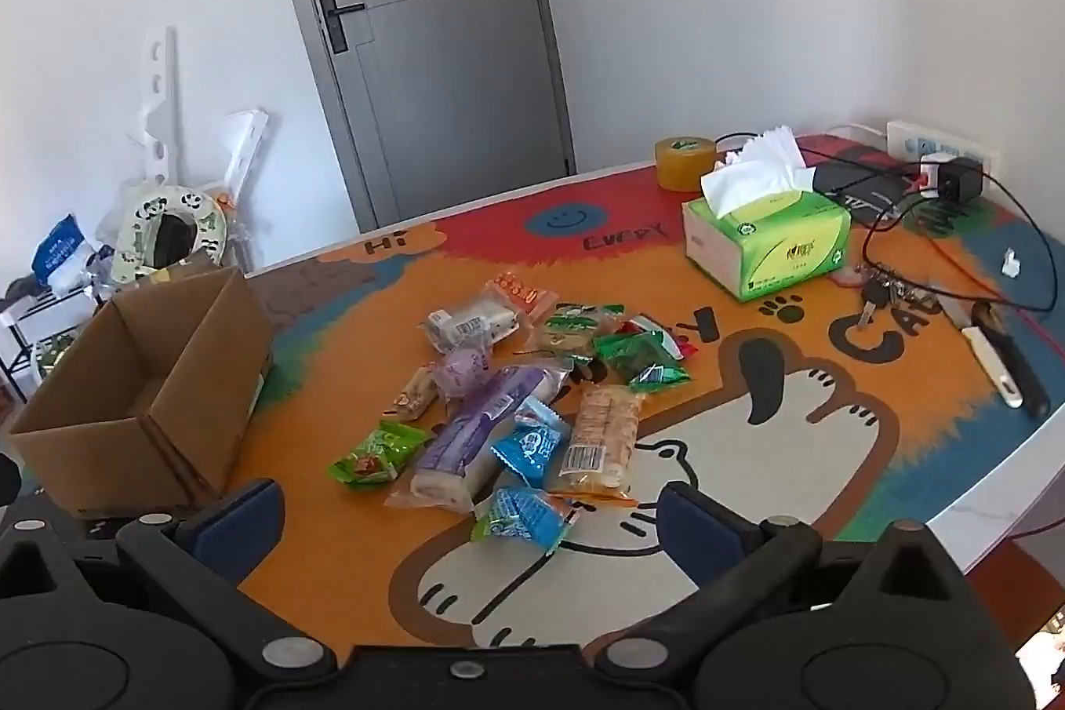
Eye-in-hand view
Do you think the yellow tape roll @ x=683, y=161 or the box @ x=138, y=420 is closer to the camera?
The box.
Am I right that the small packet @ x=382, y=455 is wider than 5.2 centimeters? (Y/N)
N.
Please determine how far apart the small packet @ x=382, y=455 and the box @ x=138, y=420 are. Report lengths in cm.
15.9 centimeters.
